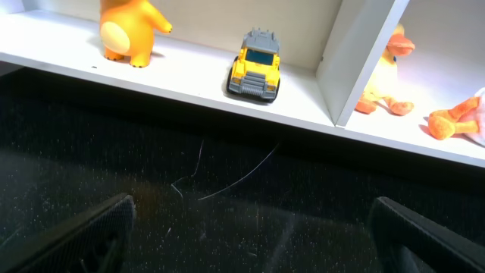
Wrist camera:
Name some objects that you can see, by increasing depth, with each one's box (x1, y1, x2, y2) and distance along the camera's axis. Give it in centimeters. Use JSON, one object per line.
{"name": "yellow toy truck", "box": [227, 29, 280, 102], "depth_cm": 27.0}
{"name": "orange dinosaur figurine", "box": [100, 0, 173, 67], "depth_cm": 28.7}
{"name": "orange dinosaur figurine", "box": [428, 88, 485, 146], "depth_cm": 29.6}
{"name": "yellow duck plush toy", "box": [355, 24, 415, 115], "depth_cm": 33.5}

